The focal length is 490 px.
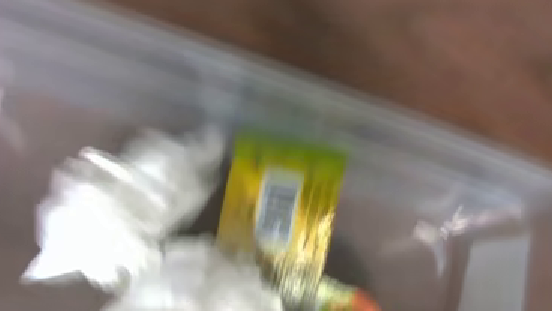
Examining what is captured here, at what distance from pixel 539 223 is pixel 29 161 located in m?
0.256

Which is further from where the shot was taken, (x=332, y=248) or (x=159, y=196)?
(x=332, y=248)

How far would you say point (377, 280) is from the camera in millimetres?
274

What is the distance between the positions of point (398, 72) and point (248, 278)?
17.7cm

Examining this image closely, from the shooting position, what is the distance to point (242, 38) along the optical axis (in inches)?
12.05

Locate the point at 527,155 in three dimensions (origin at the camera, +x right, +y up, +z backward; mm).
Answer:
(171, 0, -316)

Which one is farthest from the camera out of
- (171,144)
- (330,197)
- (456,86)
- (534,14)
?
(534,14)

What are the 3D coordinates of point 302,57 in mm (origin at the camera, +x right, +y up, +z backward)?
(17, 60, -308)

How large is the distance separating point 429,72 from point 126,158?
198 millimetres

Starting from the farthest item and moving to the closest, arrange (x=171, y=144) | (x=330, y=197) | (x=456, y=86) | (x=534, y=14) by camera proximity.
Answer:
(x=534, y=14) → (x=456, y=86) → (x=171, y=144) → (x=330, y=197)

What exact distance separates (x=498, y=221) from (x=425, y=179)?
0.047 m

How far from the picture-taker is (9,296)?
0.247 m

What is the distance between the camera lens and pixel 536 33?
13.54 inches

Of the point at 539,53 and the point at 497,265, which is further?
the point at 539,53

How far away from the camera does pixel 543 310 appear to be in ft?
0.649

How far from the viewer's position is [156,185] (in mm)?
236

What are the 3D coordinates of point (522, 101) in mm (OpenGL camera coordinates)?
(173, 38, -327)

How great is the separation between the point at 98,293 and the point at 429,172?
176mm

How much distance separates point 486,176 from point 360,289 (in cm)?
10.0

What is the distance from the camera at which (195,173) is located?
0.261 m

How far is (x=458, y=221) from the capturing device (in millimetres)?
274

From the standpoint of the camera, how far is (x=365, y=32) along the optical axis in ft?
1.054

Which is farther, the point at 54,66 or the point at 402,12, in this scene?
the point at 402,12
